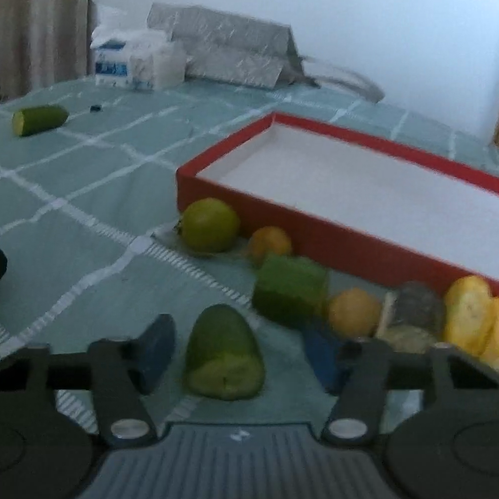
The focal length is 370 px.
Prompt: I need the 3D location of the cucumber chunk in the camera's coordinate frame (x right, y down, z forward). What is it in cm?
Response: (2.4, 2.6, 17.4)

